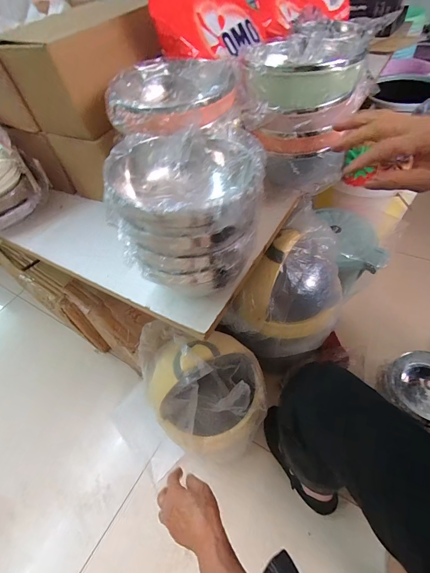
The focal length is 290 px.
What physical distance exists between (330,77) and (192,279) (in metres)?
0.301

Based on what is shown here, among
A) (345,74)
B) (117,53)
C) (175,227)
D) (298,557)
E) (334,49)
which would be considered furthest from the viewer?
(298,557)

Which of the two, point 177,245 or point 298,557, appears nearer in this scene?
point 177,245

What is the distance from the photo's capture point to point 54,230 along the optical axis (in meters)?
0.570

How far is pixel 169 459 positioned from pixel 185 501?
0.366m

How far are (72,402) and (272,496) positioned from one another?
602 mm

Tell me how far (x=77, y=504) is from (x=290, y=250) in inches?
30.26

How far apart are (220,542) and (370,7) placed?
1.520 m

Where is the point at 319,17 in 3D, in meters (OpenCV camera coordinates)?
(0.185, -0.477, 0.508)

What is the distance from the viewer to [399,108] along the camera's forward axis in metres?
0.918

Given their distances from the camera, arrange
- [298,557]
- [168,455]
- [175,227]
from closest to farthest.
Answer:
[175,227]
[298,557]
[168,455]

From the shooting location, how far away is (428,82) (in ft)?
3.362

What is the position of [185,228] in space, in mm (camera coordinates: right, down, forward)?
(-26, -52, 255)

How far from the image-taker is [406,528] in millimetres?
282

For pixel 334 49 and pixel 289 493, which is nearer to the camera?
pixel 334 49

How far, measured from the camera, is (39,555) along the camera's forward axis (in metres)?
0.636

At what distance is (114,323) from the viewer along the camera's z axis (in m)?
0.542

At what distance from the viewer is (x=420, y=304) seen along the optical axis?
89.6 centimetres

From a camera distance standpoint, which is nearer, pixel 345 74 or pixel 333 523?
pixel 345 74

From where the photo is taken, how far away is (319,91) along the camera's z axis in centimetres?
36.3

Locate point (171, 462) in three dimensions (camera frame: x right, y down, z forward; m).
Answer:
(-0.109, 0.436, 0.711)

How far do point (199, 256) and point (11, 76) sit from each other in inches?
17.06

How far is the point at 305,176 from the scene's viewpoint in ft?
1.527
